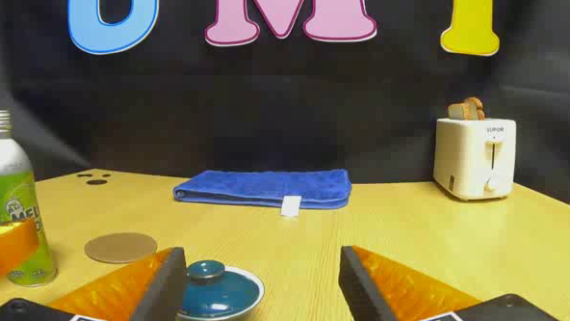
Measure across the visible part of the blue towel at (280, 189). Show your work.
True size: about 35.4 cm
Endpoints: (174, 191), (349, 188)
Size in pixels = sqrt((349 - 174)^2 + (191 - 188)^2) = 175 px
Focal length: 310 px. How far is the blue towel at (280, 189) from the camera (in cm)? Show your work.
Distance = focal length * true size / size in pixels = 310 * 35.4 / 175 = 62.7 cm
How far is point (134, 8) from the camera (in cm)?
66.7
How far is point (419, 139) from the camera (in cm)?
63.9
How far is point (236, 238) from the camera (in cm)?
40.5
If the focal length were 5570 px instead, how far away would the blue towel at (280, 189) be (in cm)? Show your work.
Distance = focal length * true size / size in pixels = 5570 * 35.4 / 175 = 1126.7 cm
